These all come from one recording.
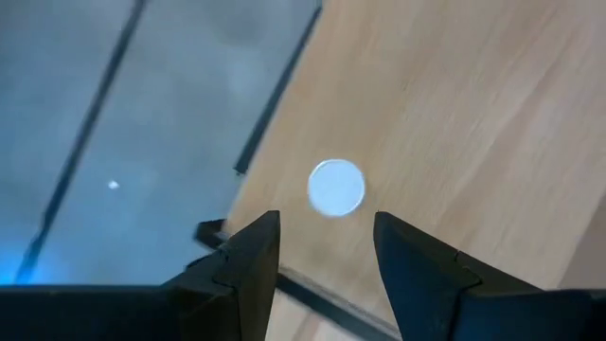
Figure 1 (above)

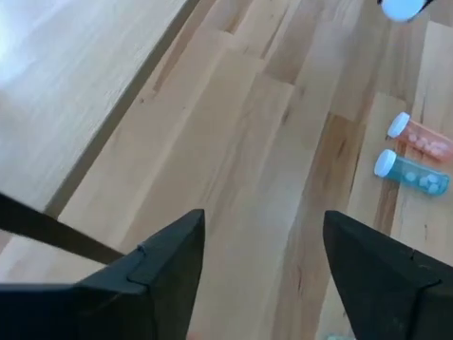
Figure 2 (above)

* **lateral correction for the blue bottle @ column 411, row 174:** right
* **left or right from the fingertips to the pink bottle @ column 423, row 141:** right
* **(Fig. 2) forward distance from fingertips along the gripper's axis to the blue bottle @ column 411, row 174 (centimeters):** 17.9
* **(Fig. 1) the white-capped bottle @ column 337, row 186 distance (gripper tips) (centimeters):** 8.9
